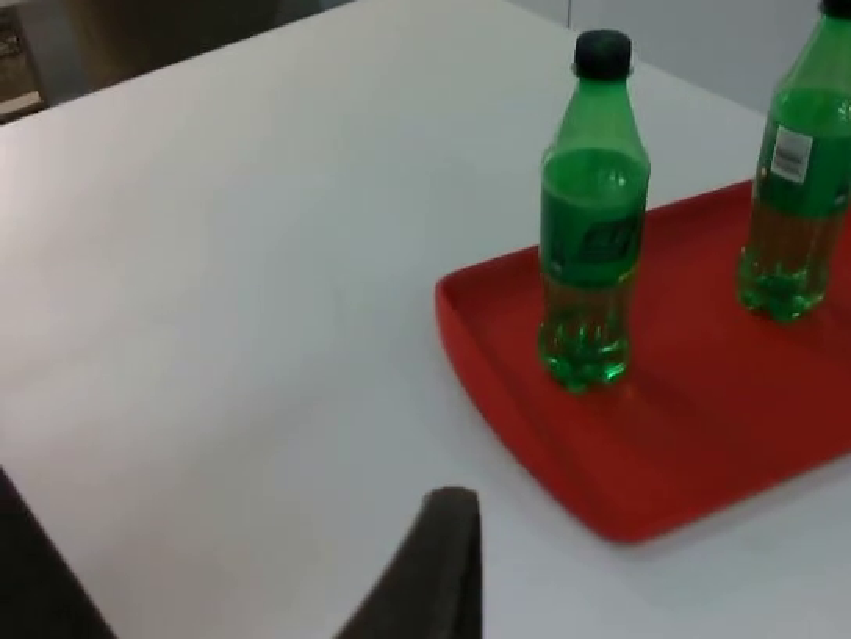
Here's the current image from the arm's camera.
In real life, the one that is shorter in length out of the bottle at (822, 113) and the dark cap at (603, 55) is the dark cap.
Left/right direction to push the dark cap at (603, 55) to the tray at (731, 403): right.
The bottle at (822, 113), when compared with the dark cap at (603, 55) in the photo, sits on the right.
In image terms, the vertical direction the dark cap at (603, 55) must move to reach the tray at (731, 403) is down.
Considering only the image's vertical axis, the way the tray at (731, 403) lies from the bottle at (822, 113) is down.
